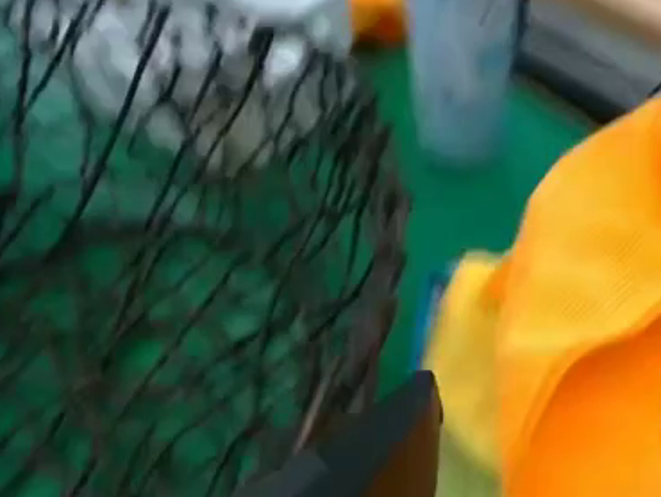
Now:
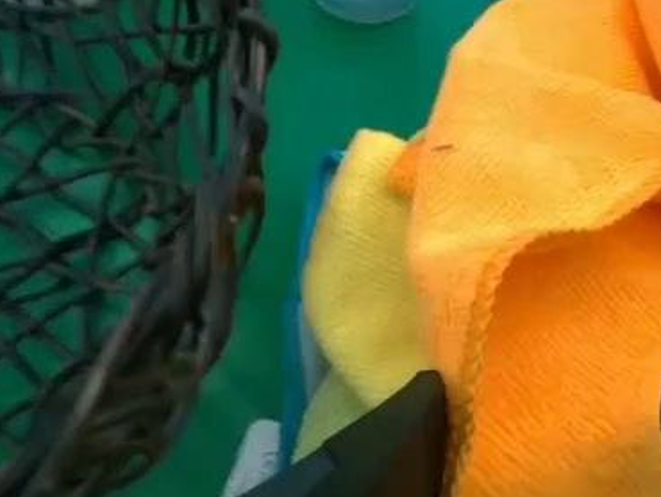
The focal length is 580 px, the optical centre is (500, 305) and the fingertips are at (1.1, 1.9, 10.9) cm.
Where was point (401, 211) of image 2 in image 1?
[491, 322]
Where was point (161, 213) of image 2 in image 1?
[309, 317]
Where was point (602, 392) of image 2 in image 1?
[644, 456]
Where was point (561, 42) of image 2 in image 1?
[611, 190]
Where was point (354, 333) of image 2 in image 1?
[458, 404]
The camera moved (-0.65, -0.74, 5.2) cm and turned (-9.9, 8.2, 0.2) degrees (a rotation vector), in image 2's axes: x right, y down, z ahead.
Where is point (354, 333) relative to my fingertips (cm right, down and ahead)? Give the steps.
Same point in image 1: (458, 404)
Lens distortion: small
Corrected for the turn = (458, 404) rotated by (9.9, -8.2, -0.2) degrees = (374, 304)
Shift in y = 304 - 333 = -29 px
Pixels from centre = 304 - 305 = -1 px
Depth = (focal length * move down - pixels from centre * move ahead) / shift = (580 * (-0.74) - (-1) * 5.2) / (-29) = (-429.2 - (-5.2)) / (-29) = -424 / (-29) = 14.6 cm
Right of the camera = (x - centre x) * depth / focal length = (354 - 500) * 14.6 / 580 = -3.7 cm
Down from the camera = (y - centre y) * depth / focal length = (333 - 305) * 14.6 / 580 = 0.7 cm
From the fingertips = (right, down, depth) - fingertips = (-3.7, 0.7, 14.6) - (1.1, 1.9, 10.9) = (-4.8, -1.2, 3.7) cm
Would the fingertips close on that exact spot? no
